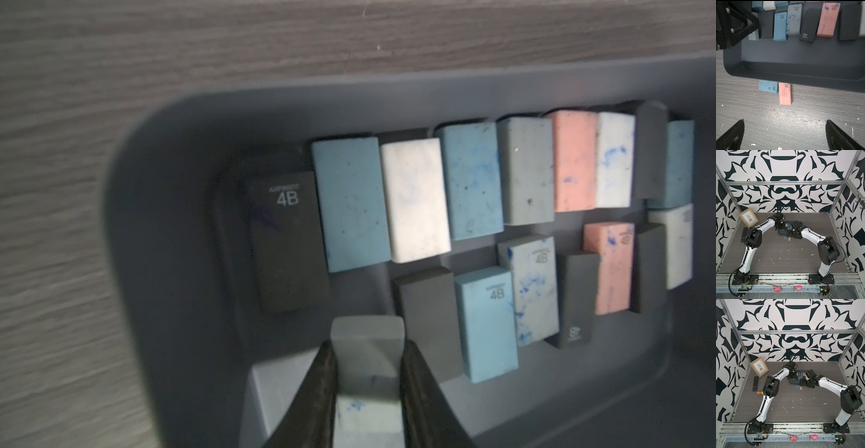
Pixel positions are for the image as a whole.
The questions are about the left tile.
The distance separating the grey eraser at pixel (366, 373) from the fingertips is 0.014m.
